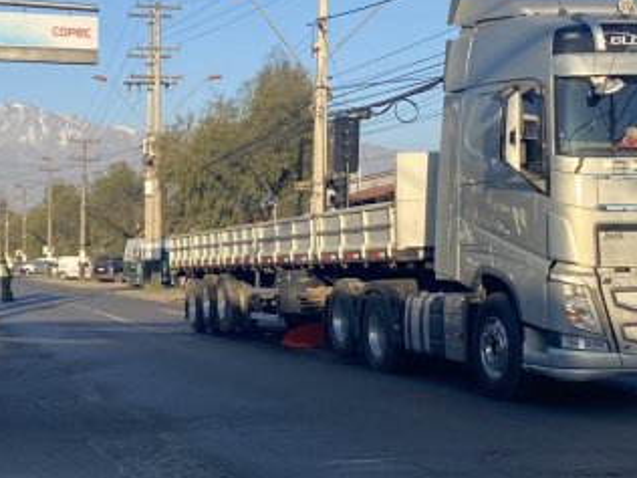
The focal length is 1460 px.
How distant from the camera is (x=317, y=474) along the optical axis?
1007 centimetres

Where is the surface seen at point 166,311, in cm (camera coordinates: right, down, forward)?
(-431, 205, 4110)

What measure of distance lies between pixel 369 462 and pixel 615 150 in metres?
4.50

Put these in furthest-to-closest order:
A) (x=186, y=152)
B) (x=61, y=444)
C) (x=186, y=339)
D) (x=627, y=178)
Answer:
(x=186, y=152), (x=186, y=339), (x=627, y=178), (x=61, y=444)

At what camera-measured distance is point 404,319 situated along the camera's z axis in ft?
57.8

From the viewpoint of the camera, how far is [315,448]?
445 inches

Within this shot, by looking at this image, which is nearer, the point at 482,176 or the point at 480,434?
the point at 480,434

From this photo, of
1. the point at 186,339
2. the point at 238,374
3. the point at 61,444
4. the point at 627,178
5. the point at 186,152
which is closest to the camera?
the point at 61,444

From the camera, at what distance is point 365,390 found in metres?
15.9

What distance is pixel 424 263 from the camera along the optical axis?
56.4 feet

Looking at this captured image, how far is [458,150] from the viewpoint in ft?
52.5

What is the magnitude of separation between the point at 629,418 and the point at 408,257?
4356 mm

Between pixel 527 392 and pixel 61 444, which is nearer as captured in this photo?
pixel 61 444

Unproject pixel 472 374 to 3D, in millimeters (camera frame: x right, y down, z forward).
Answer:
(1640, 1444, 15755)

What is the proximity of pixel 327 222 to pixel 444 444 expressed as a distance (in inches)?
352

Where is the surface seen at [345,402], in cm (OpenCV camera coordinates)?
(27, 162, 1456)

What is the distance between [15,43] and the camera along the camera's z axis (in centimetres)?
4233

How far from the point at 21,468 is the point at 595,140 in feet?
20.7

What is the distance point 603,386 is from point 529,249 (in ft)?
11.6

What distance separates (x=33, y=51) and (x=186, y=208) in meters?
17.3

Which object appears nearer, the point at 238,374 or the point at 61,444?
the point at 61,444

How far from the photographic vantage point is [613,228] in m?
13.4

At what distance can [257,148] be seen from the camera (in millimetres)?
52893
